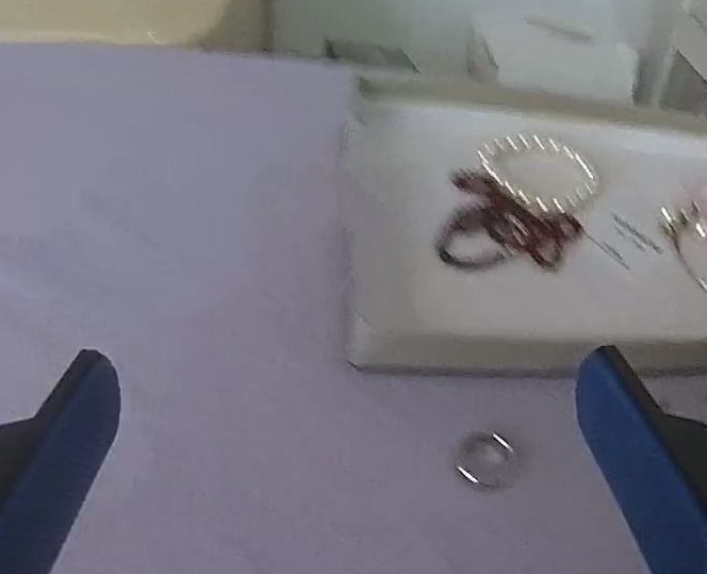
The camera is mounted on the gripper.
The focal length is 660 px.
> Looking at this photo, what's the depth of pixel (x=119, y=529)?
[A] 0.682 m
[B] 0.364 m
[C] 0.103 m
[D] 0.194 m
D
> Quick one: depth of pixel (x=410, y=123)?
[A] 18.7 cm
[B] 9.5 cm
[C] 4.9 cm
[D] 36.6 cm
D
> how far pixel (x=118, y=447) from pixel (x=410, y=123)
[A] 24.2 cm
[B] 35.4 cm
A
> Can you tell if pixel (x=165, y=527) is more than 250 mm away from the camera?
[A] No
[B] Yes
A
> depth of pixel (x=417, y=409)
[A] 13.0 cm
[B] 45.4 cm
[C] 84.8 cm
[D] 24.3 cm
D
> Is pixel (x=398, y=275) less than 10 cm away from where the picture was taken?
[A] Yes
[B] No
B
